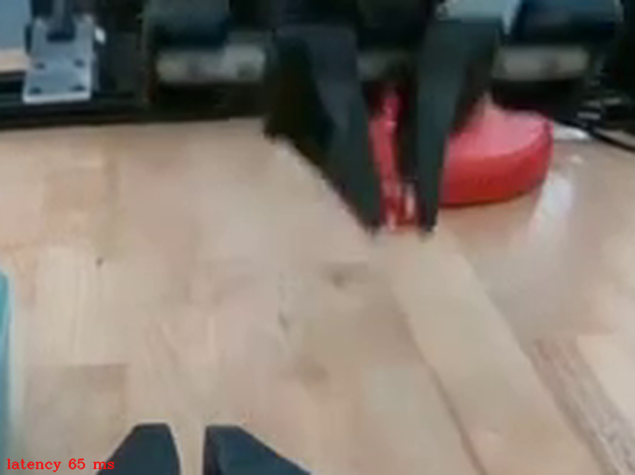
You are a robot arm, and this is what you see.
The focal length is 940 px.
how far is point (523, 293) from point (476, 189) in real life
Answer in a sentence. They're about 3.8 inches apart.
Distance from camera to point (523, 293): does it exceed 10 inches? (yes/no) yes
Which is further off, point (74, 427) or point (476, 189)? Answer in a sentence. Point (476, 189) is further away.
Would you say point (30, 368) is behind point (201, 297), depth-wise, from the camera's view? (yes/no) no
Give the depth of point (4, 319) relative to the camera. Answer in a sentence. I'd estimate 14.8 inches.
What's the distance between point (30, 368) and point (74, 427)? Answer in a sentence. It's about 1.9 inches.
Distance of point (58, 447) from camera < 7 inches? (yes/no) no
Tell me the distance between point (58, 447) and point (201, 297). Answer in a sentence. They're about 5.2 inches apart.
